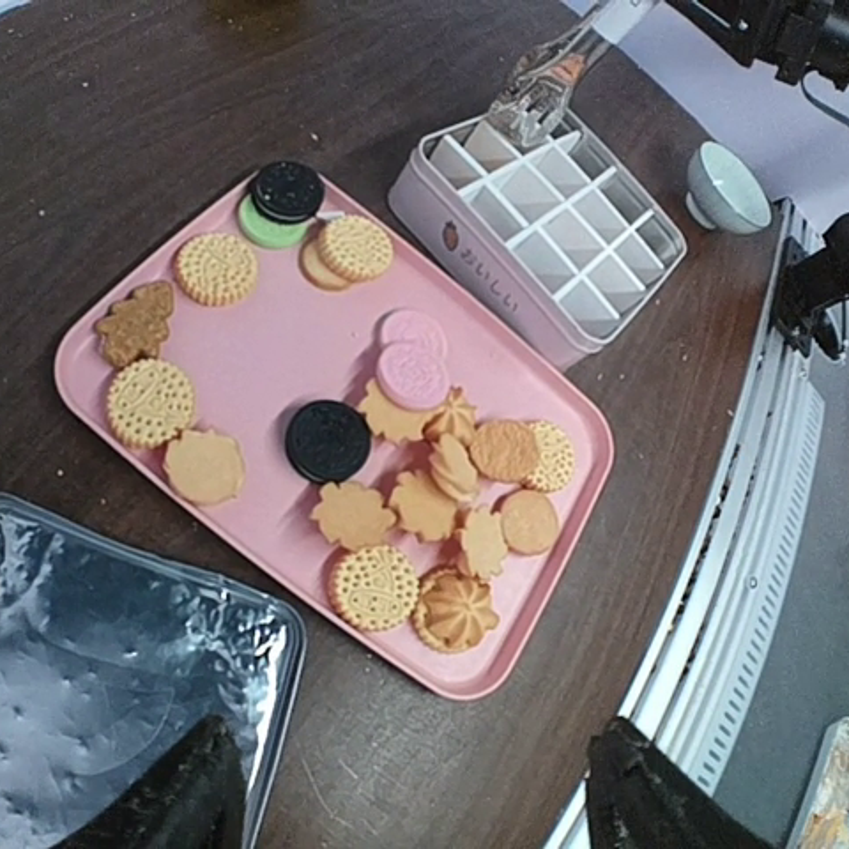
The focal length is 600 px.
Rotate the picture 90 degrees clockwise. Does the round tan cookie at (152,390) end up below or above the brown cookie at (352,520)?
Answer: Above.
Turning the camera which way, left or right, would fail to move the round tan cookie at (152,390) toward the centre of the frame?
Answer: Right.
